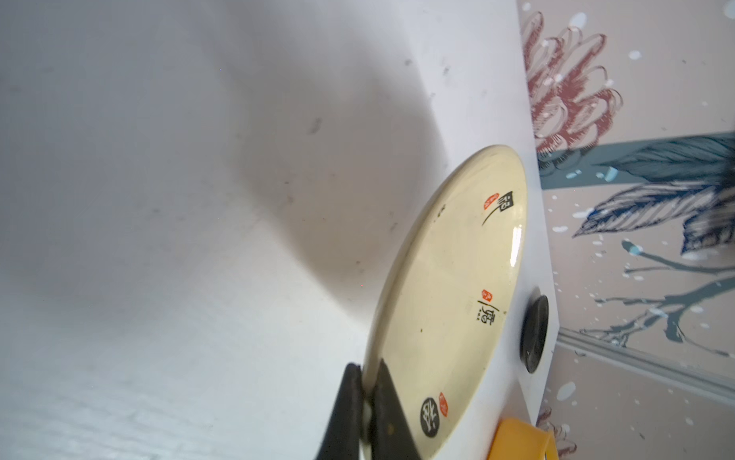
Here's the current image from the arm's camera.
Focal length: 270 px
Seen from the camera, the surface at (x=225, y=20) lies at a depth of 11.9 centimeters.
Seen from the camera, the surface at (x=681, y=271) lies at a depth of 53.7 centimeters.
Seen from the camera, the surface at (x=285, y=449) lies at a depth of 16.8 centimeters.
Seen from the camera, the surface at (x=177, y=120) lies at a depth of 11.1 centimeters.
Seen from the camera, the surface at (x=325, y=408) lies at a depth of 18.8 centimeters.
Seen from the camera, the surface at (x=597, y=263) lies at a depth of 62.6 centimeters.
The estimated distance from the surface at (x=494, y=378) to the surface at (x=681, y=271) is 44.8 centimeters.
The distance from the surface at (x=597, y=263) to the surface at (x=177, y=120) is 80.7 centimeters.
